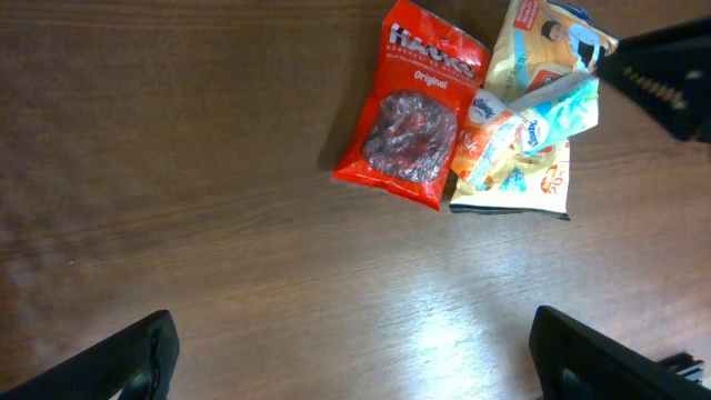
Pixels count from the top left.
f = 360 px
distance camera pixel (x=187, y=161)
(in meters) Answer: Roughly 0.301 meters.
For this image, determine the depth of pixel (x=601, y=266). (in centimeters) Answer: Approximately 47.1 centimeters.
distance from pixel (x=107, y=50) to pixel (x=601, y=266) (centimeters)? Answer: I get 58.6 centimeters.
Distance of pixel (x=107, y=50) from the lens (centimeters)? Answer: Somewhere near 27.2 centimeters.
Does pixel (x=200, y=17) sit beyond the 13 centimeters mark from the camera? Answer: Yes
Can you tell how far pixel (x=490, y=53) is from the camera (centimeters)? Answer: Somewhere near 34.4 centimeters.
